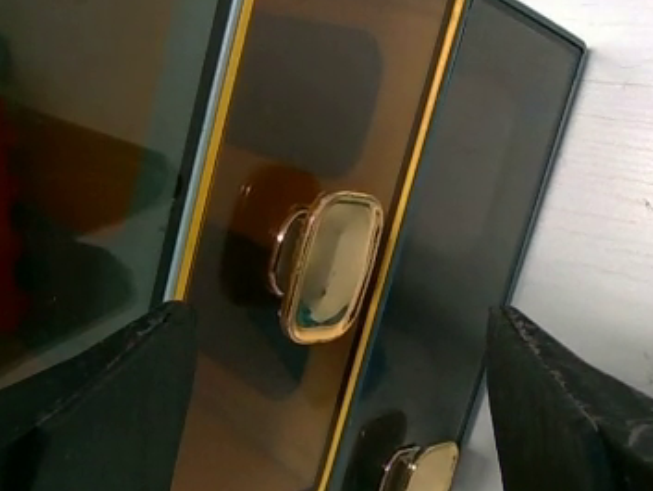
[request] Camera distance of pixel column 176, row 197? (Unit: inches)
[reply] Pixel column 176, row 197 sits about 6.1 in away.
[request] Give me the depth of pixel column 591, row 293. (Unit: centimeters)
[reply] Approximately 25.6 cm.
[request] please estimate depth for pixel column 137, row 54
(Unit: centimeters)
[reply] It's 13.8 cm away.
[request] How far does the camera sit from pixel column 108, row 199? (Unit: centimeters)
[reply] The camera is 14.4 cm from pixel column 108, row 199.
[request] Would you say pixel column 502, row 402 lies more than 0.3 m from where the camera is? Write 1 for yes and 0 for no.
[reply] 0
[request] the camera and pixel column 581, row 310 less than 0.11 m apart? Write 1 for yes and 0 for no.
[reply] 0
